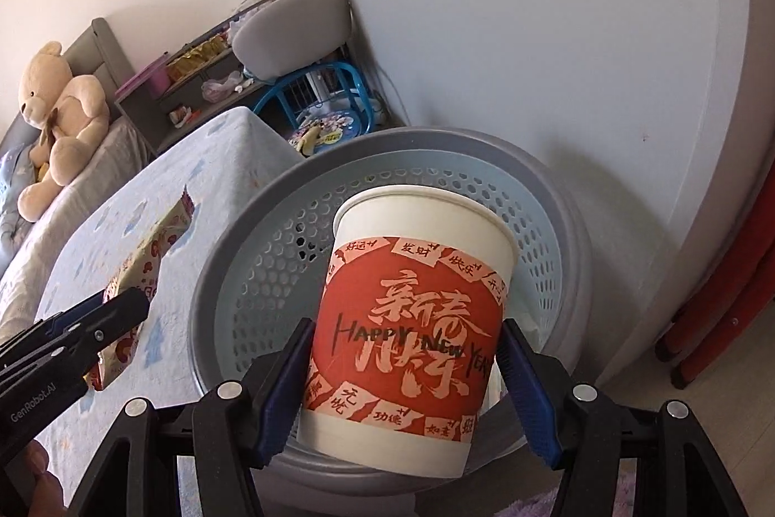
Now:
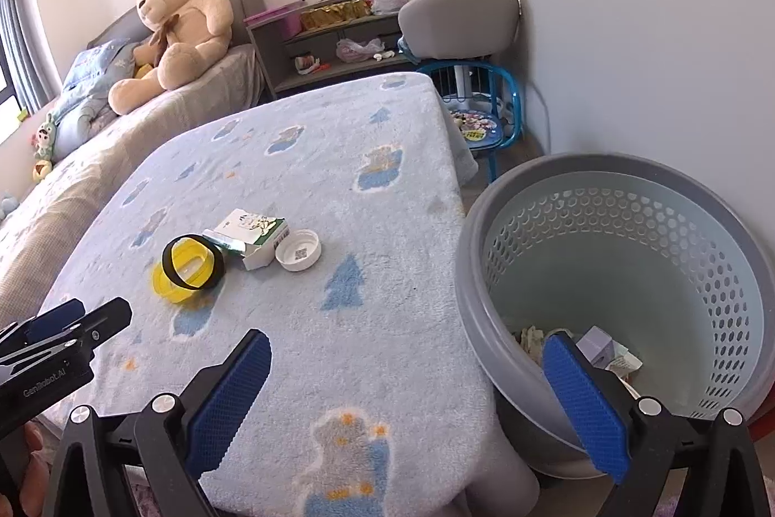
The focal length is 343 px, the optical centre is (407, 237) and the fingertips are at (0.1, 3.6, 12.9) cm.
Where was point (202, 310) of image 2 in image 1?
[91, 389]
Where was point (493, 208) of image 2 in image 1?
[223, 254]
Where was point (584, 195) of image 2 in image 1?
[347, 190]
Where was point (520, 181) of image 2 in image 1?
[261, 206]
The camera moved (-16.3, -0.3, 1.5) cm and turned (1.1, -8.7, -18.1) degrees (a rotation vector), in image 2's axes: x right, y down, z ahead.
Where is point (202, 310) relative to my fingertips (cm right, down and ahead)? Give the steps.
Match in image 1: (91, 389)
Lens distortion: too large to triangulate
Depth by eye ≈ 25.7 cm
Right of the camera ≈ -18.0 cm
Down from the camera ≈ 6.4 cm
Offset = (right, down, depth) - fingertips = (-18.0, 6.4, 25.7) - (0.1, 3.6, 12.9) = (-18.1, 2.8, 12.8) cm
Is that point where the fingertips would close? no
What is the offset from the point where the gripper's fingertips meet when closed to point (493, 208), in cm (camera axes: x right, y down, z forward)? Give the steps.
Match in image 1: (223, 254)
Lens distortion: too large to triangulate
Depth by eye ≈ 24.4 cm
Right of the camera = (x - centre x) * depth / focal length = (493 - 407) * 24.4 / 343 = 6.1 cm
Down from the camera = (y - centre y) * depth / focal length = (208 - 237) * 24.4 / 343 = -2.1 cm
Offset = (right, down, depth) - fingertips = (6.1, -2.1, 24.4) - (0.1, 3.6, 12.9) = (6.0, -5.7, 11.5) cm
Is that point where the fingertips would close? no
